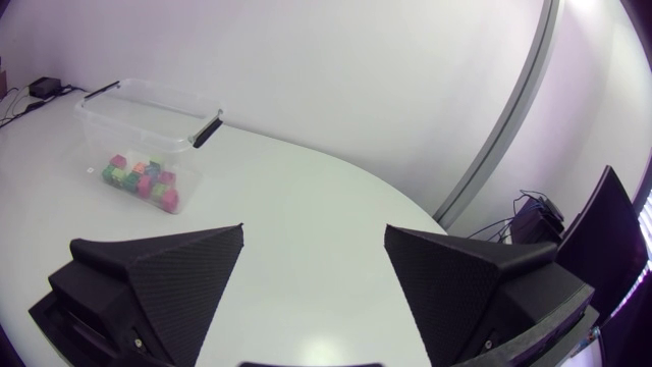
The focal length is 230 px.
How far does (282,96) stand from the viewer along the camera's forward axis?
0.668 meters

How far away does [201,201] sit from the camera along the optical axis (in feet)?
1.393

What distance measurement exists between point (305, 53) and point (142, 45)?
1.836 feet

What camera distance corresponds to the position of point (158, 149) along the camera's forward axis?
25.8 cm

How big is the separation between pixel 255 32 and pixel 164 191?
485 mm

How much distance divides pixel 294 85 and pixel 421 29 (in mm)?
424

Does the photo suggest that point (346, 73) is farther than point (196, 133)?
Yes

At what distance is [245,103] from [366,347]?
697mm

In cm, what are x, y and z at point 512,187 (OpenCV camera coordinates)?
(102.8, 8.0, 89.2)

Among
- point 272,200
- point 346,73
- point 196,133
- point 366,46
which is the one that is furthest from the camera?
point 346,73

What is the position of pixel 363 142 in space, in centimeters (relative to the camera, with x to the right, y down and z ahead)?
(15.5, -9.9, 76.3)

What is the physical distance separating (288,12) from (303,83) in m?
0.216

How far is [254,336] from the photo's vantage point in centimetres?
25.8

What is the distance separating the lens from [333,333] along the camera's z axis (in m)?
0.299

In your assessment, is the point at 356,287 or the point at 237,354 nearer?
the point at 237,354

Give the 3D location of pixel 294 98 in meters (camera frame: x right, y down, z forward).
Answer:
(-0.066, -0.221, 0.672)

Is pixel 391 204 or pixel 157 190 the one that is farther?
pixel 391 204

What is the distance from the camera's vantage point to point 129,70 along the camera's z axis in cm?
56.2

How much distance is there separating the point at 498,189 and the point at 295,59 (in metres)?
1.085

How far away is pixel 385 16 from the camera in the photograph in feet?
1.733

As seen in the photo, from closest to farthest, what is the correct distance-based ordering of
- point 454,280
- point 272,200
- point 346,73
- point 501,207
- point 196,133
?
1. point 454,280
2. point 196,133
3. point 272,200
4. point 346,73
5. point 501,207

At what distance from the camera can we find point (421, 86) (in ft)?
2.127

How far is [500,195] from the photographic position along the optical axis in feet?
3.013
